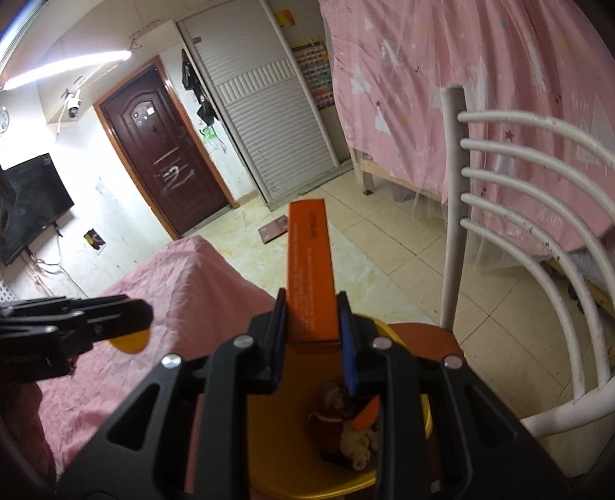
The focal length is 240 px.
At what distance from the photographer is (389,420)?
0.046 m

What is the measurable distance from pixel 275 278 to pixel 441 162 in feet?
3.645

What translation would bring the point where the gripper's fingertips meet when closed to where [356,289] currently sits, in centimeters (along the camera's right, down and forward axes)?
(21.8, 19.1, 99.7)

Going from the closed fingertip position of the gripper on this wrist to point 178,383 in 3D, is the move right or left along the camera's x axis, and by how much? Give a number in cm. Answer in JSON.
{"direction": "left", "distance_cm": 4.3}

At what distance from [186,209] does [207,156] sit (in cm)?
67.6

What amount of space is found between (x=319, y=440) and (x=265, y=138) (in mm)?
1994

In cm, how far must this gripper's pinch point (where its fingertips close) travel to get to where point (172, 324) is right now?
17.3

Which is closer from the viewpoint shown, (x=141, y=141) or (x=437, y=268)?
(x=437, y=268)

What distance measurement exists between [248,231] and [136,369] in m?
1.934

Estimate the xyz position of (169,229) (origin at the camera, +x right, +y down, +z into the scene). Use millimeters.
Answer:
(-1652, -150, 2404)

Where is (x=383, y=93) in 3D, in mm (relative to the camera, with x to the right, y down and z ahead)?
(364, -756, 990)

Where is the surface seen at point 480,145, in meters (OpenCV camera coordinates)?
(0.184, -0.105, 0.193)

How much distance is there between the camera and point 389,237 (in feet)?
4.279

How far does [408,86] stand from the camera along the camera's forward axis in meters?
0.877

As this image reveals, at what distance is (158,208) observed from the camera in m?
2.290

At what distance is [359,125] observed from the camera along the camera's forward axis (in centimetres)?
132.1

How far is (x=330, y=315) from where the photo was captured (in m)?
0.100

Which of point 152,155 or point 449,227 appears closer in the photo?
point 449,227

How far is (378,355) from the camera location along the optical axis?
0.073 meters

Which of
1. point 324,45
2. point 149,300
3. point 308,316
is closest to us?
point 308,316

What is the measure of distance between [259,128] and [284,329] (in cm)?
199.1

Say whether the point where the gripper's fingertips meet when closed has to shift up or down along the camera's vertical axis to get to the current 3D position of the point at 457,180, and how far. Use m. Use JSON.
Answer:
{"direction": "up", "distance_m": 0.115}

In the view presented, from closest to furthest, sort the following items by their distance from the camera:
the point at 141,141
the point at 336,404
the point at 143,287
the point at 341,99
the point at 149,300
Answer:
the point at 149,300 → the point at 143,287 → the point at 336,404 → the point at 341,99 → the point at 141,141

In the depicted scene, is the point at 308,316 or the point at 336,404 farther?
the point at 336,404

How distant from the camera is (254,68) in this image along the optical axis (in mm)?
1506

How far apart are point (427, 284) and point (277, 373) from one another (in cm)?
106.0

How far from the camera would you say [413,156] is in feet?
3.467
